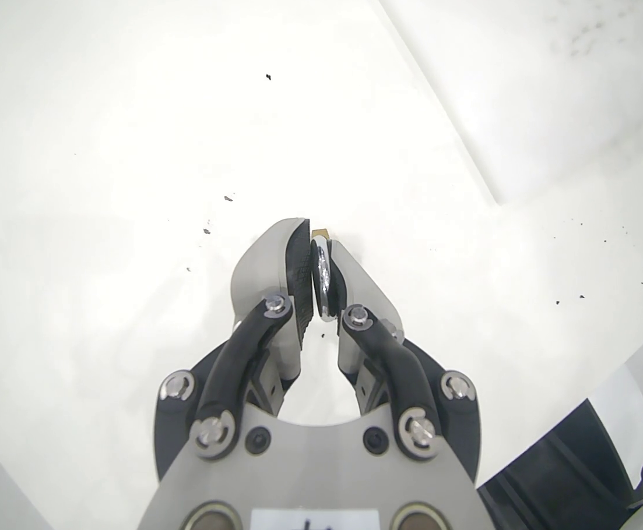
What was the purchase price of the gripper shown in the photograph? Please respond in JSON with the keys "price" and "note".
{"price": null, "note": "The purchase price cannot be determined from the photograph."}
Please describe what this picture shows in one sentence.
A two-fingered robotic gripper holds a small, shiny metallic object above a white surface scattered with a few dark specks.
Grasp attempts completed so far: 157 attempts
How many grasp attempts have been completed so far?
157 attempts.
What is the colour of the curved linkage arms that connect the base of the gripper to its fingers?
Black.
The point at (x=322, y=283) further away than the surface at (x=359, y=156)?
no
